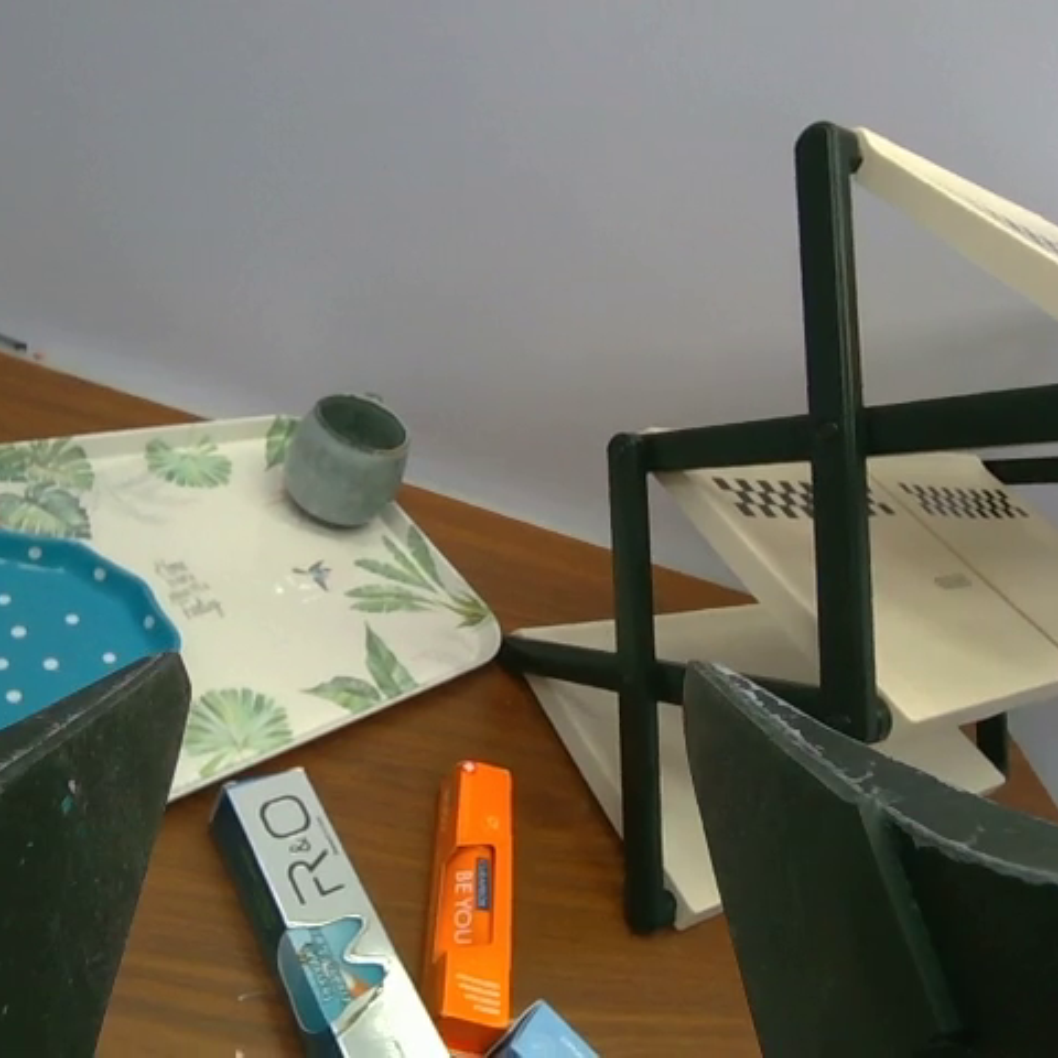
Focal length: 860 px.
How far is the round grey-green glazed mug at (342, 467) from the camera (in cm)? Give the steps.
Real size ≈ 11.3 cm
Edges: (317, 519), (377, 399)
Size in pixels = sqrt((377 - 317)^2 + (519 - 399)^2) = 134 px
Depth = focal length * real size / size in pixels = 860 * 11.3 / 134 = 72.5 cm
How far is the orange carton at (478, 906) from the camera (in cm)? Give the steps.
Real size ≈ 4.4 cm
Edges: (432, 906), (509, 907)
Size in pixels = sqrt((509 - 432)^2 + (907 - 906)^2) = 77 px
Depth = focal length * real size / size in pixels = 860 * 4.4 / 77 = 49.1 cm
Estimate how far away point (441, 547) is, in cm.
76.2
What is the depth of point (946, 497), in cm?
72.5
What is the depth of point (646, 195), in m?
0.70
